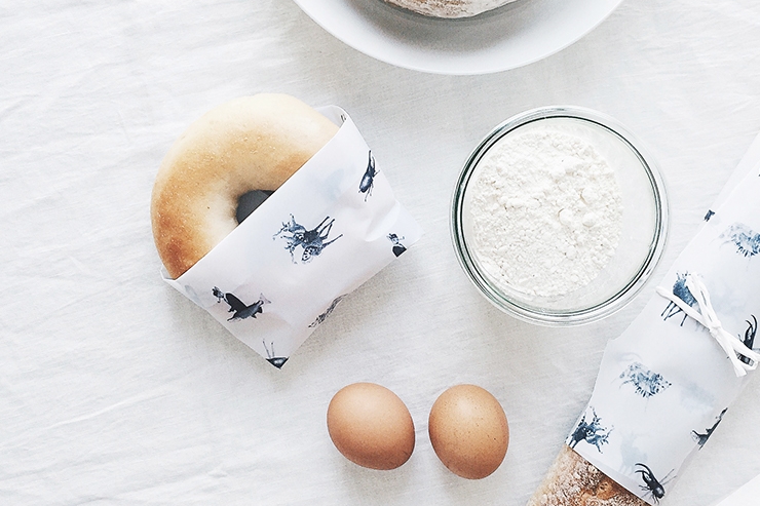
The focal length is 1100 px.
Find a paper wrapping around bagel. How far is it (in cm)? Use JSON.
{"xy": [302, 247], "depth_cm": 57.7}
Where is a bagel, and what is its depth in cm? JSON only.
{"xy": [227, 169], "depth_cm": 57.9}
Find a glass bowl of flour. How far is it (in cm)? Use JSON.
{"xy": [560, 217], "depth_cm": 54.7}
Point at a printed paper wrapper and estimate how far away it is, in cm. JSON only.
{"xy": [745, 297], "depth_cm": 55.9}
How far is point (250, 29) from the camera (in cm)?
61.5
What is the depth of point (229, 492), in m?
0.619
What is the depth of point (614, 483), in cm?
57.4
